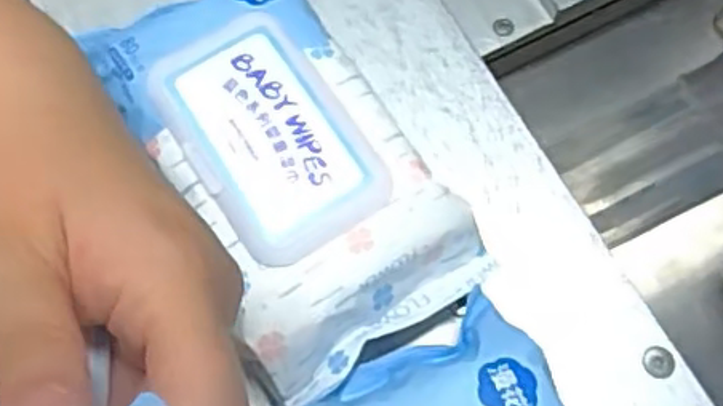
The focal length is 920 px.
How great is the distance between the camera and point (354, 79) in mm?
364

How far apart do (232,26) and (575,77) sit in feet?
0.67

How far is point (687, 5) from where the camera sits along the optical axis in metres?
0.51

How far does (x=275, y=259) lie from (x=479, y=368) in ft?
0.27

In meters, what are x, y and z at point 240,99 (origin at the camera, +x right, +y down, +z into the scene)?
(-0.047, -0.040, 0.349)

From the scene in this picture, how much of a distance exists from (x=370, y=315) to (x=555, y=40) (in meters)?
0.22

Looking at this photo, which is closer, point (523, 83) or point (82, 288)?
point (82, 288)

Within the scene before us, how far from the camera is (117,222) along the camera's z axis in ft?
0.67

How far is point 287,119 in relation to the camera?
348 millimetres

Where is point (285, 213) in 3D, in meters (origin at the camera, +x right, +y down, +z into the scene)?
(-0.029, 0.004, 0.339)

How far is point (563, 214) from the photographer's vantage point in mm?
415

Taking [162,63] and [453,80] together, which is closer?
[162,63]

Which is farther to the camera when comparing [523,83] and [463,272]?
[523,83]

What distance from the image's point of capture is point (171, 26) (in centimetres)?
37.1

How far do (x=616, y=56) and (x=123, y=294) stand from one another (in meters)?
0.36

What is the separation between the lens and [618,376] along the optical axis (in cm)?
39.7

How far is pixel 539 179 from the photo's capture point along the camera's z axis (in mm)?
419

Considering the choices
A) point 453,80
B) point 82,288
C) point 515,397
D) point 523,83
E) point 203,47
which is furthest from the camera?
point 523,83

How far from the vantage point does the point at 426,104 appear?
428 mm

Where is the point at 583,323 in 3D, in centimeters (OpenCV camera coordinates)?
(9.4, 5.1, 40.3)

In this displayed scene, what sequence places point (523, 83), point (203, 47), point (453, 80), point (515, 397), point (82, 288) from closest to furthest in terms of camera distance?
point (82, 288) → point (515, 397) → point (203, 47) → point (453, 80) → point (523, 83)

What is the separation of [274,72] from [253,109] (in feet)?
0.06

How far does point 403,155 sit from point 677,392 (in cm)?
15.4
